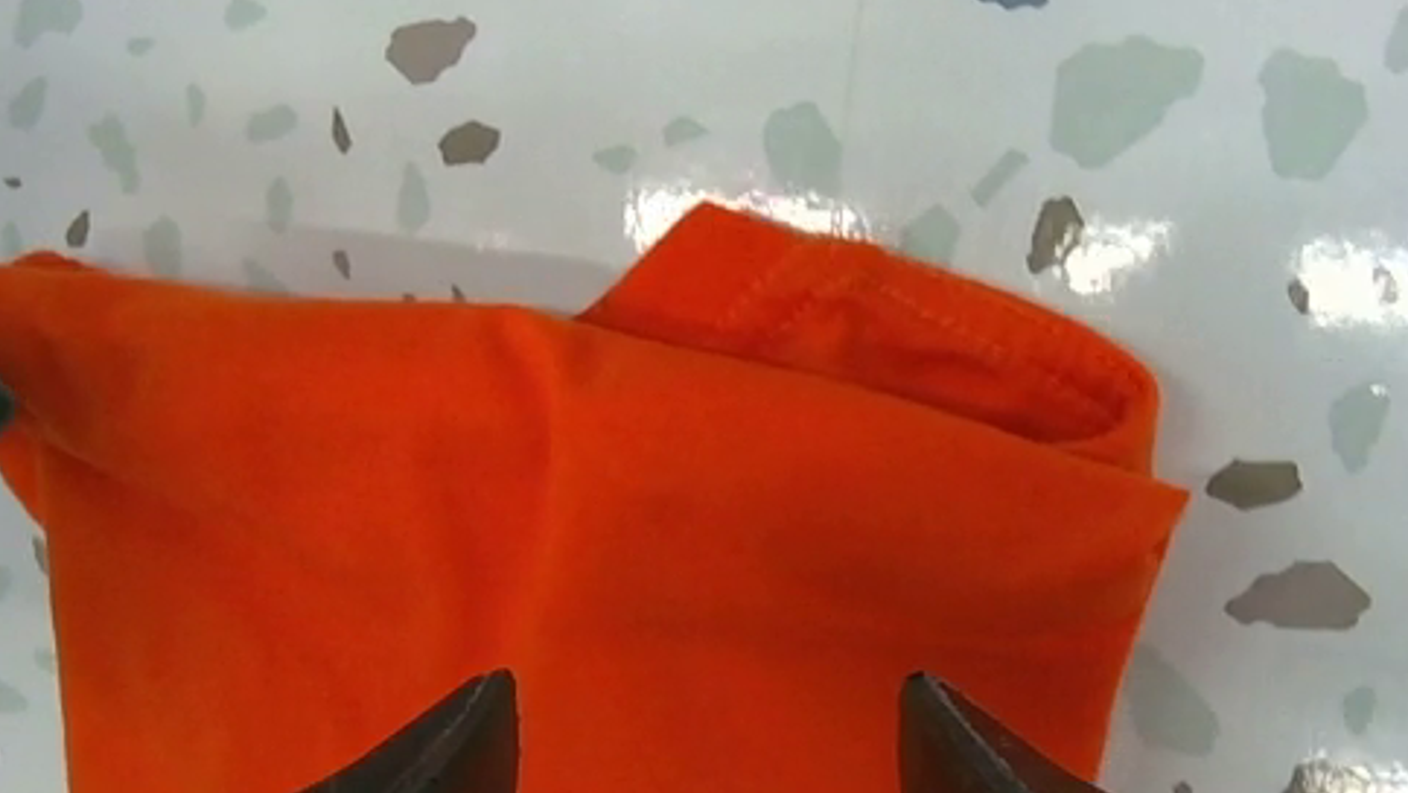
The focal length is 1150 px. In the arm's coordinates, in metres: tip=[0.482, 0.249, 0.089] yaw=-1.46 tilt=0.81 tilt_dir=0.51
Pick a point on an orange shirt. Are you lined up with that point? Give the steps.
Orange shirt: at (692, 549)
Spot straight below the gripper: (807, 637)
Error right in the image: about -0.017 m
Error up in the image: about 0.015 m
Image right, in the arm's axes = (cos(yaw), sin(yaw)) = (cos(-1.46), sin(-1.46)) = (0.111, -0.994)
Image up, in the arm's axes = (-sin(yaw), cos(yaw)) = (0.994, 0.111)
Move = error right * image right + error up * image up = -0.017 * (0.111, -0.994) + 0.015 * (0.994, 0.111) = (0.013, 0.019) m
Target = tip + move = (0.482, 0.249) + (0.013, 0.019) = (0.495, 0.268) m
Distance to move = sqrt(0.013^2 + 0.019^2) = 0.023 m
Lined up (within 0.02 m)? 0.023 >= 0.02, so no
